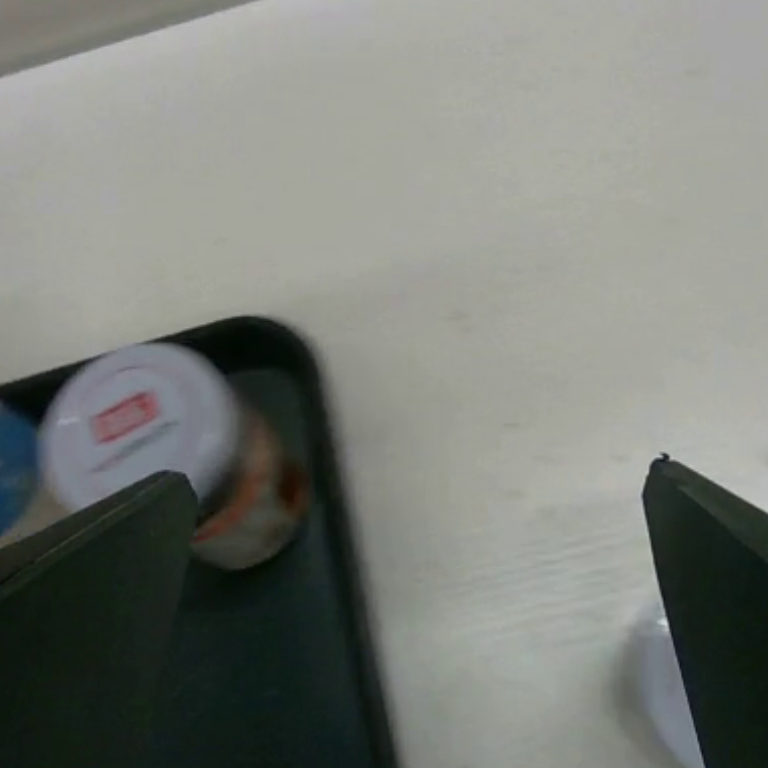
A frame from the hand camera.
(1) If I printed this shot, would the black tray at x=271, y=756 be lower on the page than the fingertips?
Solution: yes
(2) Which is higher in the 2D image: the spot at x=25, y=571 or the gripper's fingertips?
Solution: the gripper's fingertips
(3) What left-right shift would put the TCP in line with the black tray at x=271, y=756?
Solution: 6.0 cm left
